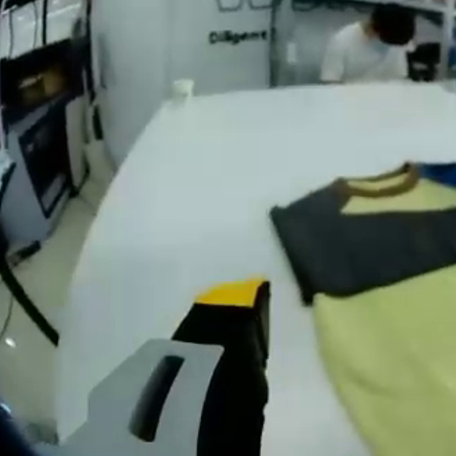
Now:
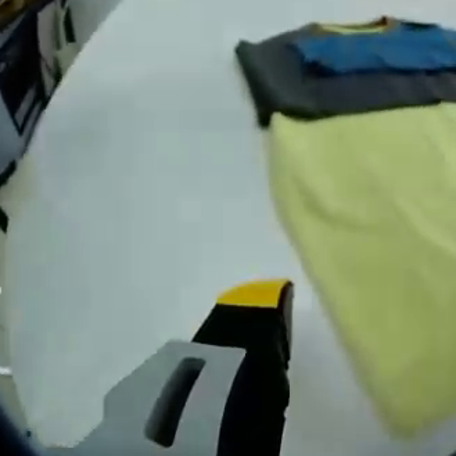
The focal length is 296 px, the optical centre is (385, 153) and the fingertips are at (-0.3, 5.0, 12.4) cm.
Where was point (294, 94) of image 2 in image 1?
[332, 271]
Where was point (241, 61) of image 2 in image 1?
[277, 230]
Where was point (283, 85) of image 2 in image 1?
[320, 260]
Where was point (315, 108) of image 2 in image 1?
[352, 284]
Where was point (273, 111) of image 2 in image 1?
[315, 291]
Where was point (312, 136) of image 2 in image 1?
[353, 314]
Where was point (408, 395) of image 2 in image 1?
out of view
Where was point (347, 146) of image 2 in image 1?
[384, 320]
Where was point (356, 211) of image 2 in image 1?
[399, 386]
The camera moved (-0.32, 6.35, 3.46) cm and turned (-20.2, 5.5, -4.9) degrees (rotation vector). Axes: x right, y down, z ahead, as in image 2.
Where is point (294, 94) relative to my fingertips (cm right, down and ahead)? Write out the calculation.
Match in image 1: (332, 271)
Lens distortion: too large to triangulate
Depth by eye: about 26.0 cm
Right of the camera: about -8.4 cm
Down from the camera: about -5.4 cm
From the fingertips = (right, down, depth) - fingertips = (-8.4, -5.4, 26.0) - (-0.3, 5.0, 12.4) = (-8.1, -10.4, 13.6) cm
Would the fingertips close on that exact spot? no
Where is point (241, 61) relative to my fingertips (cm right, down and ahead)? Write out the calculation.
Match in image 1: (277, 230)
Lens distortion: too large to triangulate
Depth by eye: about 28.2 cm
Right of the camera: about -15.5 cm
Down from the camera: about -10.0 cm
From the fingertips = (right, down, depth) - fingertips = (-15.5, -10.0, 28.2) - (-0.3, 5.0, 12.4) = (-15.2, -15.0, 15.8) cm
Would the fingertips close on that exact spot? no
